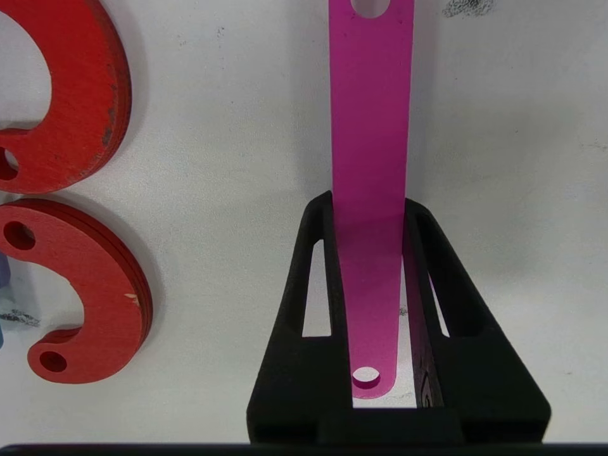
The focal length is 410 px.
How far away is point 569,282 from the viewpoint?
12.7cm

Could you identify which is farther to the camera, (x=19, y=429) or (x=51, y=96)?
(x=19, y=429)

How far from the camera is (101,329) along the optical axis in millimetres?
145

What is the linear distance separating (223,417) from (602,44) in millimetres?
179

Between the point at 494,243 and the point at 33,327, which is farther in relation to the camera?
the point at 33,327

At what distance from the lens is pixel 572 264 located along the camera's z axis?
4.88 inches

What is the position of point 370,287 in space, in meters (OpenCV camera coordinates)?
(0.019, 0.017, 0.117)

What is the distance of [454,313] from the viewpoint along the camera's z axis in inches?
3.61

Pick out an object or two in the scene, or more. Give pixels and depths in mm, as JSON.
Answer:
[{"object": "pink bar", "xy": [370, 126], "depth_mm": 98}]

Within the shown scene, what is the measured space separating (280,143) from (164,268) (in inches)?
2.34

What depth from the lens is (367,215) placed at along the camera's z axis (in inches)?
4.25

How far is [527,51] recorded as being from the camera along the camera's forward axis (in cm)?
10.2

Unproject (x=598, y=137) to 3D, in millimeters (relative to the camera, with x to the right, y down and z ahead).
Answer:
(83, -26, 108)

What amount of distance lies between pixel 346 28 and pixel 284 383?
0.074 meters

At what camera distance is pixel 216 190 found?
128mm

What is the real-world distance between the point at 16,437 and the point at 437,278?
193 mm

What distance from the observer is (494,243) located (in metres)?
0.124

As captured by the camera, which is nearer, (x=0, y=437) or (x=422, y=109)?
(x=422, y=109)
